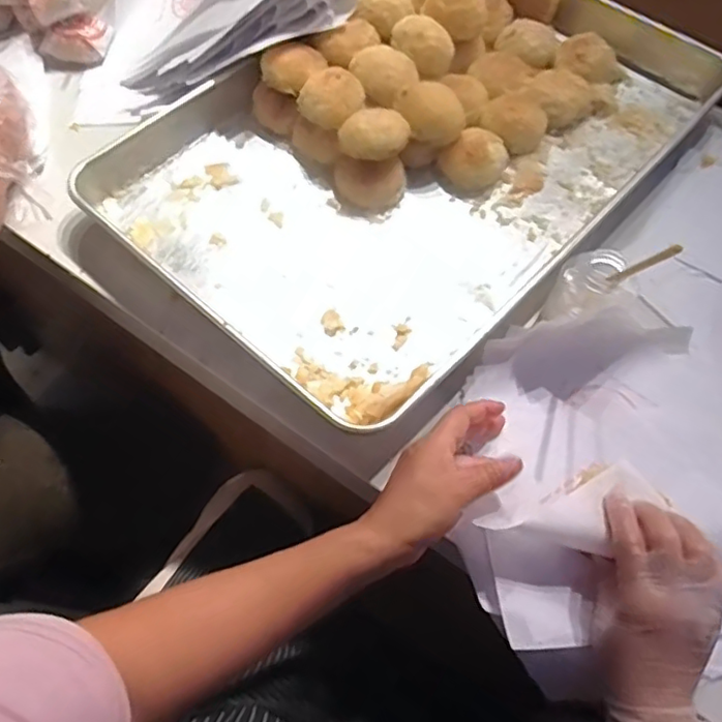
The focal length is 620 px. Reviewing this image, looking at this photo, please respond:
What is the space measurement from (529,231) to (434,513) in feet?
1.076

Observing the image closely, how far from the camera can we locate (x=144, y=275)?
590mm

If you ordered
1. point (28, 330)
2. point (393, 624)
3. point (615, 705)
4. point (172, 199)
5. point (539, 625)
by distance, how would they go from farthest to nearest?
point (28, 330), point (393, 624), point (172, 199), point (539, 625), point (615, 705)

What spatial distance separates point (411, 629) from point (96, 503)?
16.05 inches

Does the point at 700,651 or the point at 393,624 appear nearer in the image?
the point at 700,651

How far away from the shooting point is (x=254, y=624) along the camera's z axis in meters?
0.388

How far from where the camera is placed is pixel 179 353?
55.4 centimetres

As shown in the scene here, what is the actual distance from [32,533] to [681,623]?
24.87 inches

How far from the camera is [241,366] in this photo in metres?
0.523

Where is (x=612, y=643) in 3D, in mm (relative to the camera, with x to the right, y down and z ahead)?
(166, 187, 400)

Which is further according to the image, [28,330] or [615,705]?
[28,330]

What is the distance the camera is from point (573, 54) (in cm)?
71.3

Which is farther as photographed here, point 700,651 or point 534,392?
point 534,392

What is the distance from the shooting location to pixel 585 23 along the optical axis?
755mm

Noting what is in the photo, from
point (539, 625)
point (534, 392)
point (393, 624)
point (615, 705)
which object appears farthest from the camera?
point (393, 624)

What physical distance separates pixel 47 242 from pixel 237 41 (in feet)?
0.936

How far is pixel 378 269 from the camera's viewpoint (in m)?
0.597

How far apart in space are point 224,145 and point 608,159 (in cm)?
40.4

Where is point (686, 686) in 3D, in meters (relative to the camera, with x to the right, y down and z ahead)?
(0.211, 0.211, 0.393)

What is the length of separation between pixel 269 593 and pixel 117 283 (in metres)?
0.347

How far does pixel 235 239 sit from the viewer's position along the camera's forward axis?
61.2 cm

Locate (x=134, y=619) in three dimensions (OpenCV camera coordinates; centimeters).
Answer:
(-14.3, 16.3, 37.7)

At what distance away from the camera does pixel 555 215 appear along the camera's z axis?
0.630 m
